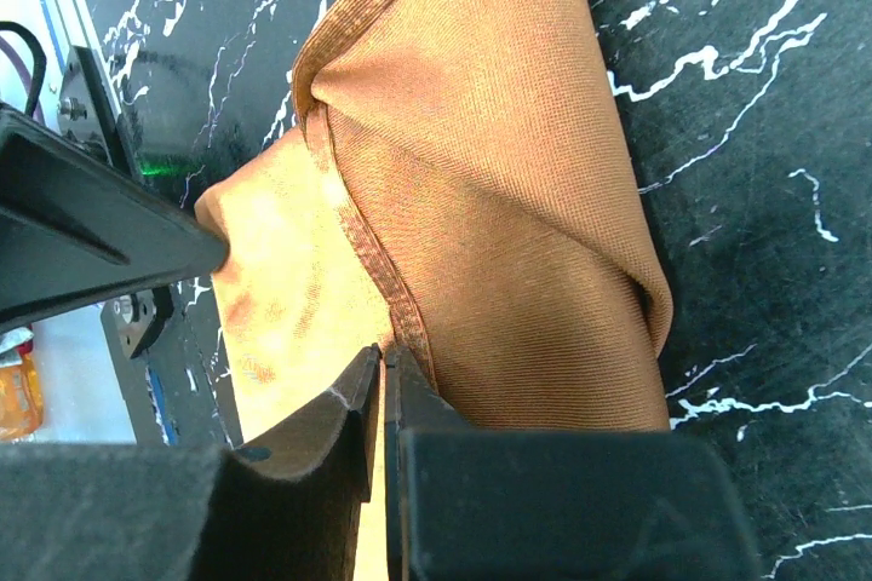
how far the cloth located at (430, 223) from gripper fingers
About 4.6 cm.

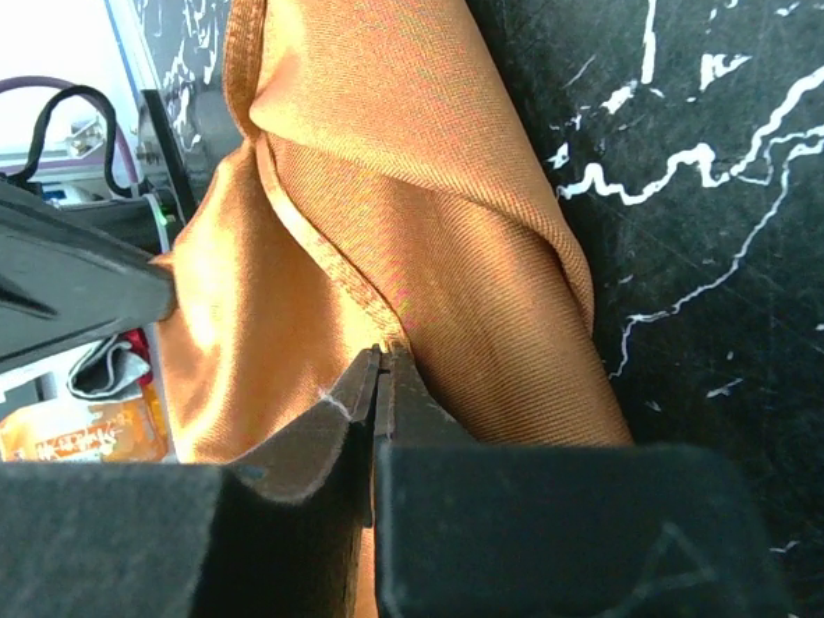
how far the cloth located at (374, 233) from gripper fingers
About 3.6 cm.

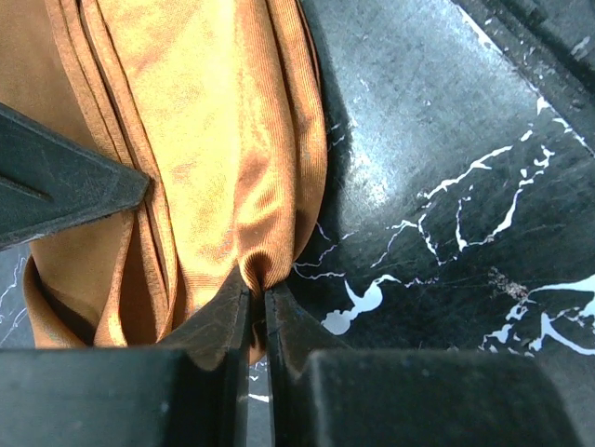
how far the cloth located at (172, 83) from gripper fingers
About 8.1 cm.

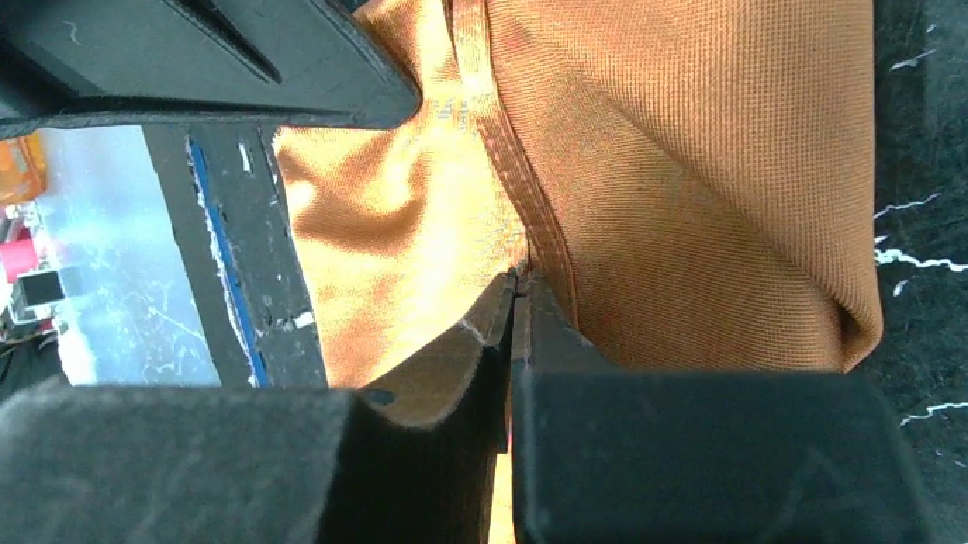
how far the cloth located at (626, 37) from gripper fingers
About 6.9 cm.

